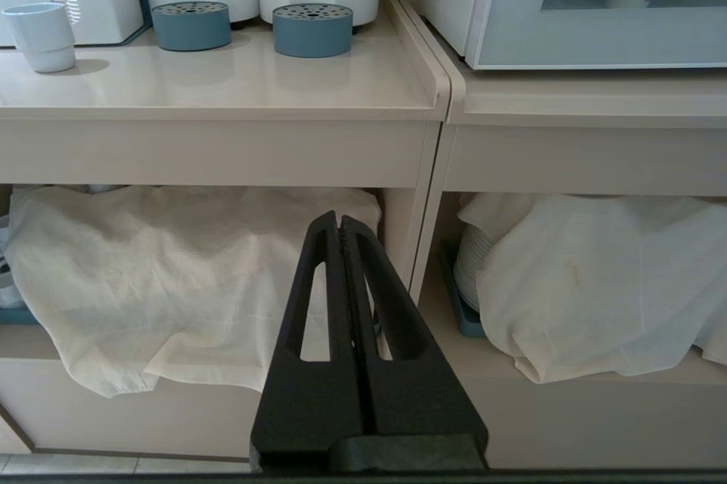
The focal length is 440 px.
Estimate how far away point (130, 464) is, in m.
1.03
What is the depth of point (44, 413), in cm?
95.3
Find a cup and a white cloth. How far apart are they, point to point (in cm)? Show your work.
Cup: pixel (38, 21), depth ~ 55.4 cm
White cloth: pixel (152, 266), depth ~ 78.2 cm
Offset across the image ~ 33.2 cm
Depth offset = 78.2 - 55.4 = 22.8 cm
Distance = sqrt(offset across the image**2 + depth offset**2) = sqrt(33.2**2 + 22.8**2) = 40.3 cm
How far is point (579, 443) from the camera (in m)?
0.91
